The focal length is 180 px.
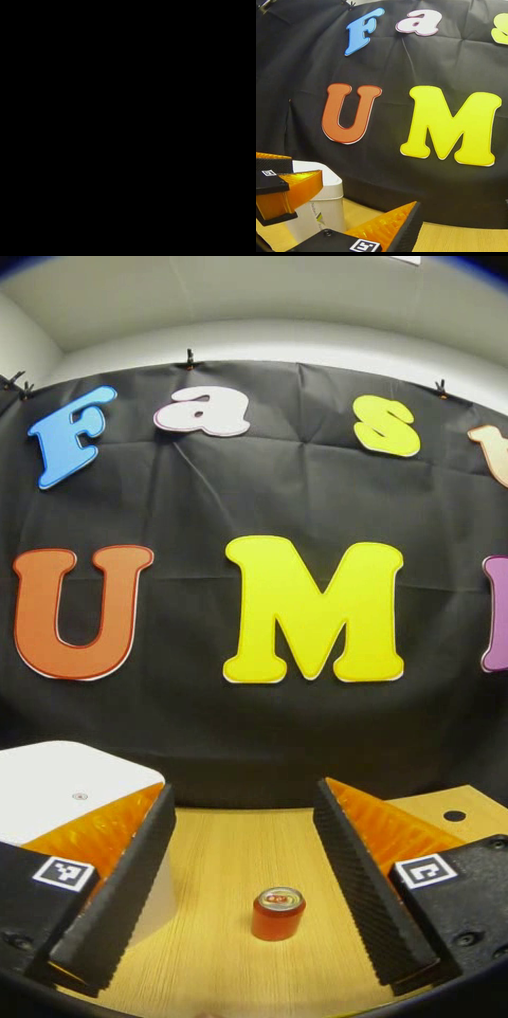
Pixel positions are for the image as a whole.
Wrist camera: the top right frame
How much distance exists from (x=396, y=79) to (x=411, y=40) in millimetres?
249

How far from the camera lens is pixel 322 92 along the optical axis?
97.4 cm

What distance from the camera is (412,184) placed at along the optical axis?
26.24 inches

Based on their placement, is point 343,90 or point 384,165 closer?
point 384,165

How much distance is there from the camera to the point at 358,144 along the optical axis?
792mm

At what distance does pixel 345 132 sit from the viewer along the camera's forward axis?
840 mm

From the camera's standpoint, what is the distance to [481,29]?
2.111 feet

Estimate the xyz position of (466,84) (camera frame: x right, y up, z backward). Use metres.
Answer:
(0.325, 0.192, -0.616)

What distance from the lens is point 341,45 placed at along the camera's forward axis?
99.3 centimetres

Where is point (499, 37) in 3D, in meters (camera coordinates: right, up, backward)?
(0.499, 0.497, -0.591)

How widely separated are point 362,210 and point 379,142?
37.1 cm

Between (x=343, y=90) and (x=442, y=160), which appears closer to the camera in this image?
(x=442, y=160)

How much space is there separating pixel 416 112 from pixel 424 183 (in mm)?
321

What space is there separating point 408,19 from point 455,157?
2.793 ft

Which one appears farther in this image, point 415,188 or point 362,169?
point 362,169

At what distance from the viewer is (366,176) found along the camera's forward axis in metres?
0.757

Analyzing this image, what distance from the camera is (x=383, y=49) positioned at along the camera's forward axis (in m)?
0.836

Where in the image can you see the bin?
[326,208]
